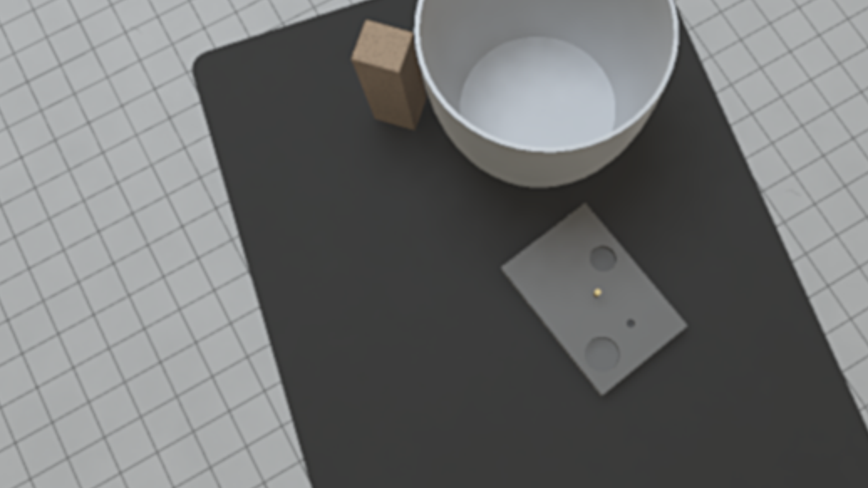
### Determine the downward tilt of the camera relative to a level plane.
76 deg

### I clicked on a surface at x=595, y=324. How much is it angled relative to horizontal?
0 deg

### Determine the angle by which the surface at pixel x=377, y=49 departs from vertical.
90 deg

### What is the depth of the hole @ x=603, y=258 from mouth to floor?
0.3 inches

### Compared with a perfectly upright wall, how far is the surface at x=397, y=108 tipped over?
0 deg

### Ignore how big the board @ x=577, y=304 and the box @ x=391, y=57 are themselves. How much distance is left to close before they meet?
5.2 inches

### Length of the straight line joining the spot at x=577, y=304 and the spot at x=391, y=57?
8.8 inches

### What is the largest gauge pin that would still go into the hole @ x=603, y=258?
0.8 inches

